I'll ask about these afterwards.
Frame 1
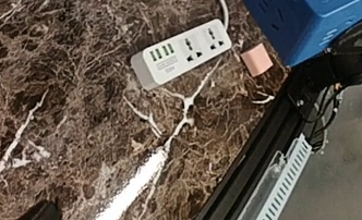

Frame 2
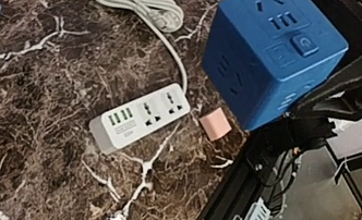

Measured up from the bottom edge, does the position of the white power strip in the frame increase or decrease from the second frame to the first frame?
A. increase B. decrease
A
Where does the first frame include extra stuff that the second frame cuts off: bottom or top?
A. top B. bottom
B
